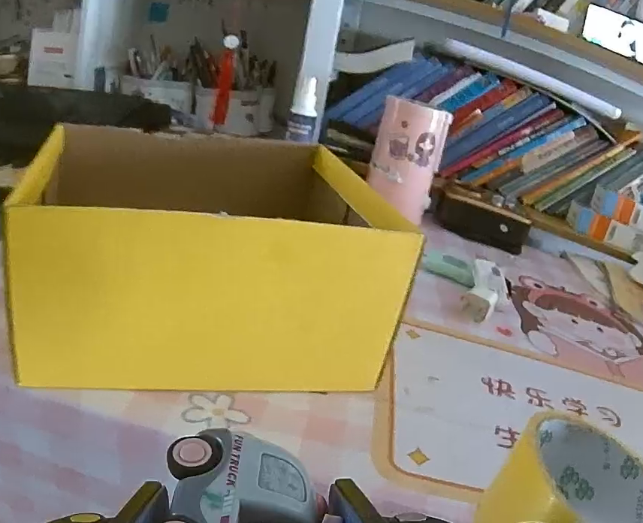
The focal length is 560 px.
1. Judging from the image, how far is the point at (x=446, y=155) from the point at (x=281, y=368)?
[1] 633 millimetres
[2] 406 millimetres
[1]
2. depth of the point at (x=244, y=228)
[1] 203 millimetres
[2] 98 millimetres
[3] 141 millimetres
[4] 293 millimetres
[4]
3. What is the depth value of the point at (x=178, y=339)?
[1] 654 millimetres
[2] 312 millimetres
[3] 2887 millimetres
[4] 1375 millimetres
[2]
